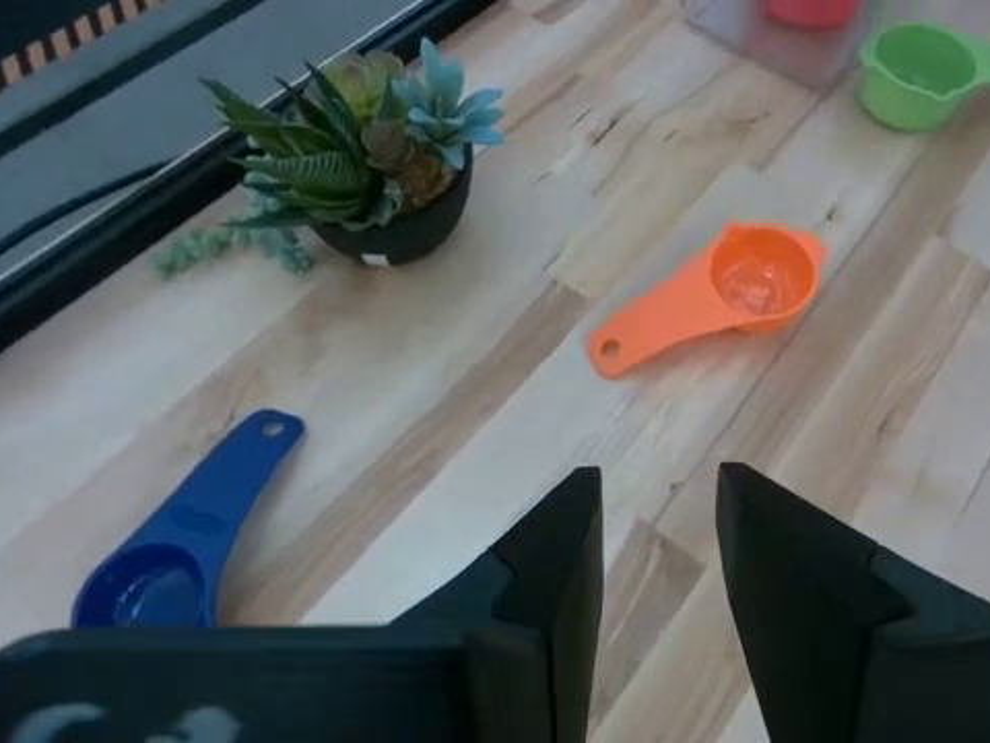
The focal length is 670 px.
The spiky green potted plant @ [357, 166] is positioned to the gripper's left.
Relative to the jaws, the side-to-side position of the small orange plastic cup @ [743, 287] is 7.3 centimeters right.
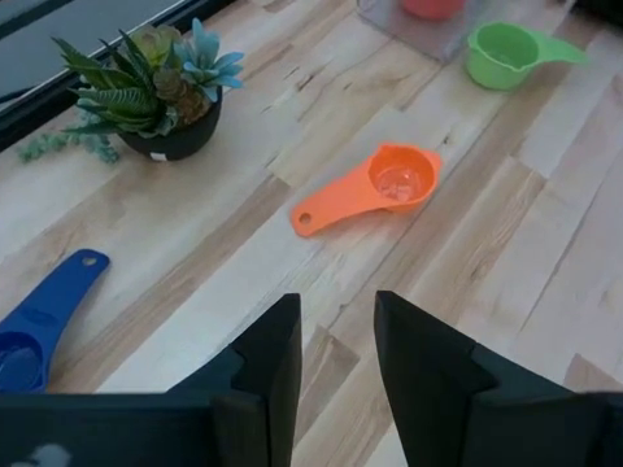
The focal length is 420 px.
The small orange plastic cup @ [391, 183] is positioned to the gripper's right.
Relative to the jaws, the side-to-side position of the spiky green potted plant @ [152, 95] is 11.7 centimeters left.
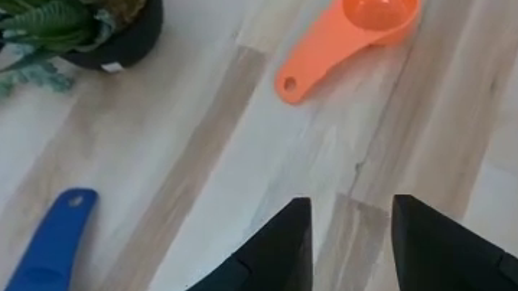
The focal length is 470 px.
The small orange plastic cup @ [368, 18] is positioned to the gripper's right.
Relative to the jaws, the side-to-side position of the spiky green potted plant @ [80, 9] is 15.9 centimeters left.
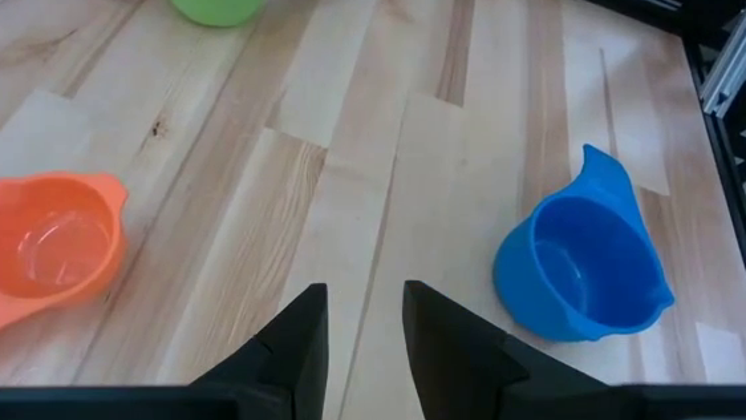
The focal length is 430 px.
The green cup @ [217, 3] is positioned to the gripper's left.
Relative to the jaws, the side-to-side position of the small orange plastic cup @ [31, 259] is 14.9 centimeters left.
